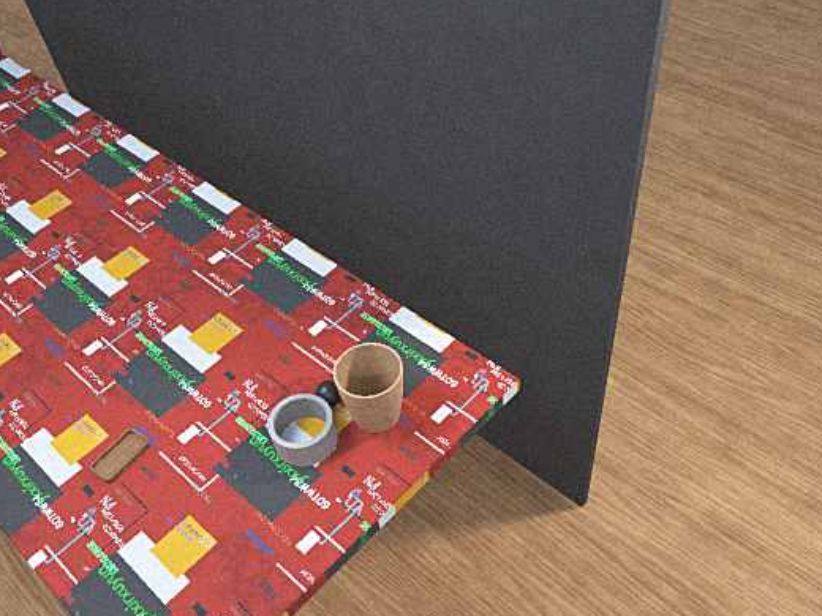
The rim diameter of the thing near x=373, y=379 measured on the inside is 3.5 inches.
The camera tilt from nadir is 42 degrees.
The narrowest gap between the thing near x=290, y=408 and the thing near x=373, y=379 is 0.8 inches.
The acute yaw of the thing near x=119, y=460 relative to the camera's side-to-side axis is 54 degrees.
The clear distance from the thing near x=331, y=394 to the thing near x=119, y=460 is 9.9 inches.
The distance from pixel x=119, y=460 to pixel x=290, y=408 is 10.3 inches.
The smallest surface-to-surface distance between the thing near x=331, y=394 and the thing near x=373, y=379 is 0.6 inches.
